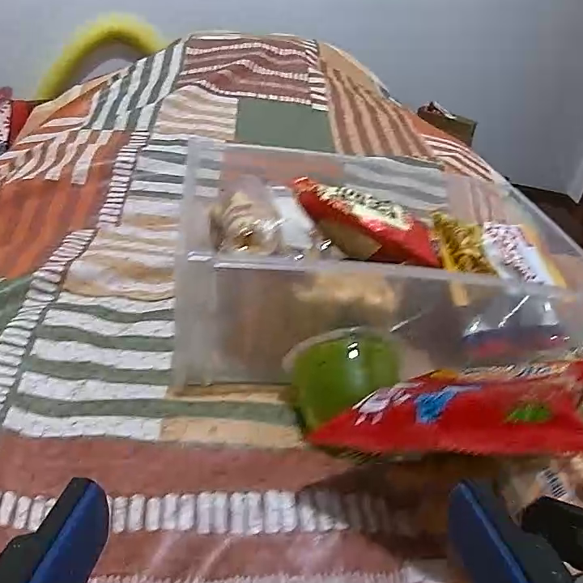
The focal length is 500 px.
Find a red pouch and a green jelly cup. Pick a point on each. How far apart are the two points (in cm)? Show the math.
Red pouch: pixel (370, 229), depth ~ 25.3 cm
Green jelly cup: pixel (339, 368), depth ~ 21.3 cm
Offset across the image ~ 7.4 cm
Depth offset = 25.3 - 21.3 = 4.0 cm
Distance = sqrt(offset across the image**2 + depth offset**2) = sqrt(7.4**2 + 4.0**2) = 8.4 cm
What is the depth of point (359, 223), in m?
0.253
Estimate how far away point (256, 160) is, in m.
0.319
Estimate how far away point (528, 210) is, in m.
0.330
